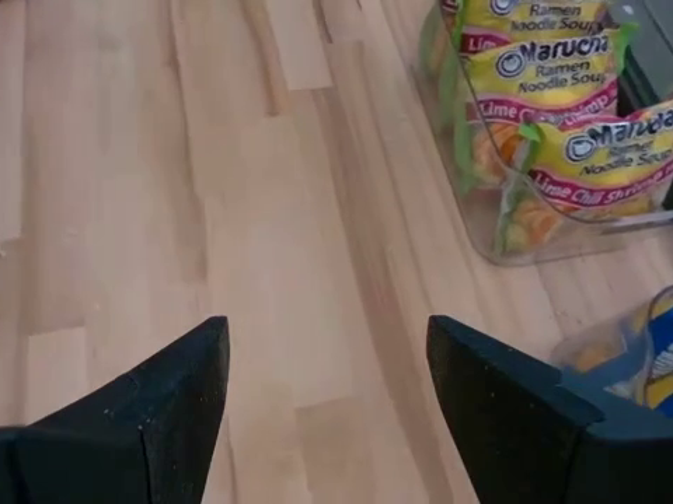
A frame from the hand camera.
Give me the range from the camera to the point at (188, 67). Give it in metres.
0.405

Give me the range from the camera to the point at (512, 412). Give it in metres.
0.076

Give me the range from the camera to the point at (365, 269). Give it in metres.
0.358

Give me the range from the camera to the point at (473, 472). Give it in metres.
0.089

